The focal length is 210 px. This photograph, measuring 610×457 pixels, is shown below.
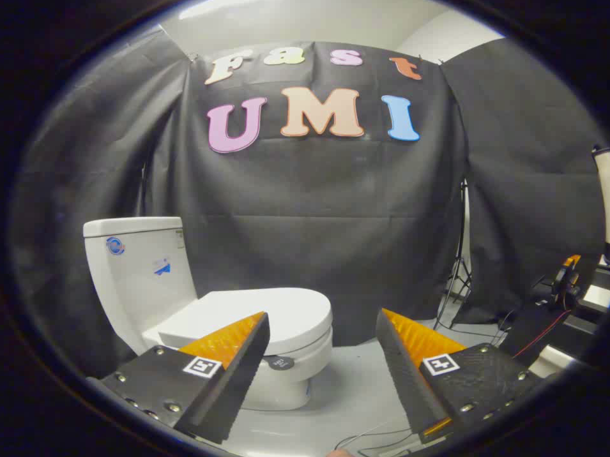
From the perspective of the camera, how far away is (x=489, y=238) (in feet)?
2.499

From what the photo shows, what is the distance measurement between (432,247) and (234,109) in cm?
124.4

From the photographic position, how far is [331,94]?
0.822m

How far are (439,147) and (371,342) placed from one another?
3.831ft

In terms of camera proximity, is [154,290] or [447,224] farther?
[447,224]

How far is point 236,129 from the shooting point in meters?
0.872

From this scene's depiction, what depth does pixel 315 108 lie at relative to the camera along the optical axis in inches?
32.68

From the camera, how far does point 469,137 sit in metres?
0.757

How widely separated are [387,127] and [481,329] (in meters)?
1.349

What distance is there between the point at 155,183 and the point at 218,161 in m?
0.334

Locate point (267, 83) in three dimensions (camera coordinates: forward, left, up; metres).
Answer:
(0.830, 0.221, 0.872)

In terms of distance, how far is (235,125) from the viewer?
2.852ft

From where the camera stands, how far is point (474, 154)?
29.59 inches

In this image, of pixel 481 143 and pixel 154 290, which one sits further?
pixel 481 143

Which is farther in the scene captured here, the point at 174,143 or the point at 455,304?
the point at 455,304

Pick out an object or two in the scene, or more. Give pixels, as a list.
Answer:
- white toilet (294, 381)
- dark bench (557, 318)
- tank (135, 272)

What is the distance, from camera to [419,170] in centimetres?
81.0

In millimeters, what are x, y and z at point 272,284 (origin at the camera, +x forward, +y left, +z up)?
(897, 149, -283)
